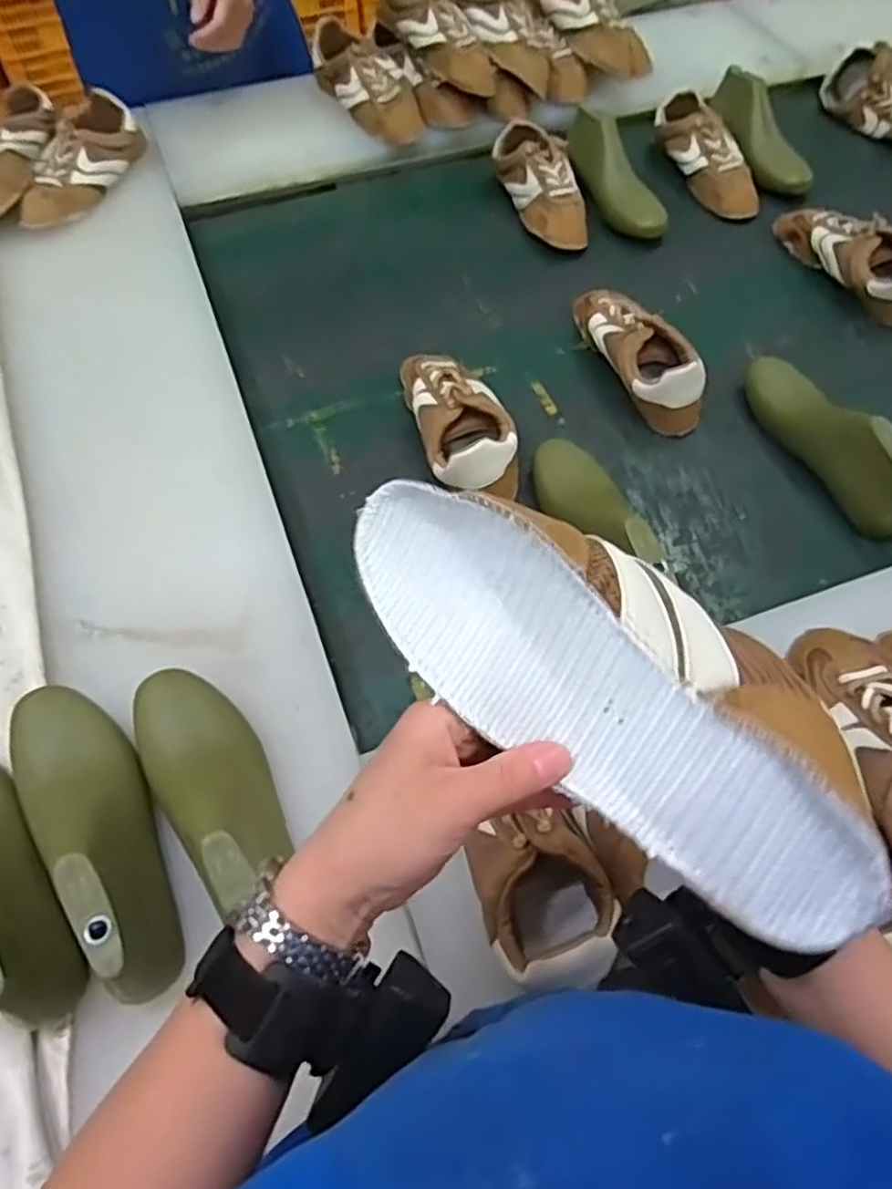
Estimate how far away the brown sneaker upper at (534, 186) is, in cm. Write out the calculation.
Endpoints: (517, 119), (563, 252)
Physical span ≈ 19.3 cm
Apparent span = √((563 - 517)² + (252 - 119)²) = 141 px
Focal length ≈ 730 px
Distance = focal length × physical span / apparent span = 730 × 19.3 / 141 = 99.9 cm
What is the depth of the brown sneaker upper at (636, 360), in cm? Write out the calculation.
Endpoints: (591, 290), (694, 429)
Physical span ≈ 20.0 cm
Apparent span = √((694 - 591)² + (429 - 290)²) = 173 px
Distance = focal length × physical span / apparent span = 730 × 20.0 / 173 = 84.4 cm
